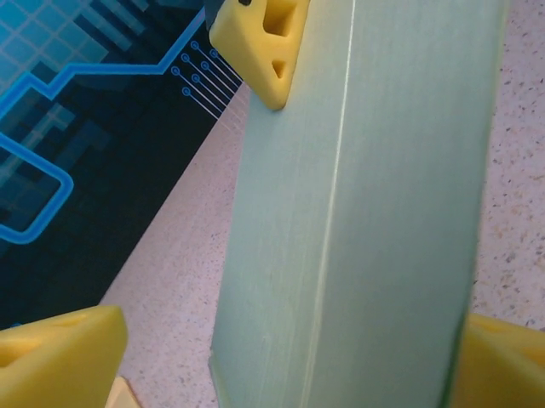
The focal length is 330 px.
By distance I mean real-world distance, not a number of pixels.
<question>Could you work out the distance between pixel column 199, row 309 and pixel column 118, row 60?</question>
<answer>Roughly 48.6 cm</answer>
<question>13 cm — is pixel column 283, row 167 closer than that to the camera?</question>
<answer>Yes</answer>
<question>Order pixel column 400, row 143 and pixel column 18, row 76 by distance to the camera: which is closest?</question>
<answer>Pixel column 400, row 143</answer>
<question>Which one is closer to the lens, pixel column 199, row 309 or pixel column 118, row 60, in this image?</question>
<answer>Pixel column 199, row 309</answer>
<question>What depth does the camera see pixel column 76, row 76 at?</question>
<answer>Roughly 55.3 cm</answer>
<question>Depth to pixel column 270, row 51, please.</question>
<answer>Roughly 10.4 cm</answer>
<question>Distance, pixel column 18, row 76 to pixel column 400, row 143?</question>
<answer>Roughly 63.5 cm</answer>
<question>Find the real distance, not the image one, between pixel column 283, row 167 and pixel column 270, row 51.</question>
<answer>Roughly 3.7 cm</answer>
